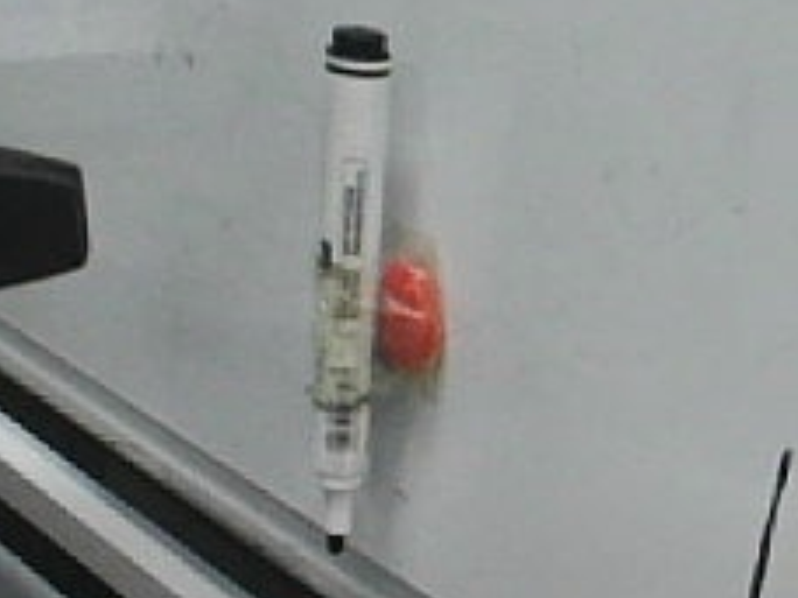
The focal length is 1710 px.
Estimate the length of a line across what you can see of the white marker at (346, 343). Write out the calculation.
True size ≈ 13.5 cm
Edge pixels: (337, 550), (360, 26)
Size in pixels = √((360 − 337)² + (550 − 26)²) = 525 px
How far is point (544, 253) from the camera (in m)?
0.39
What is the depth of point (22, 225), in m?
0.36
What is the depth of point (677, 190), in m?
0.36
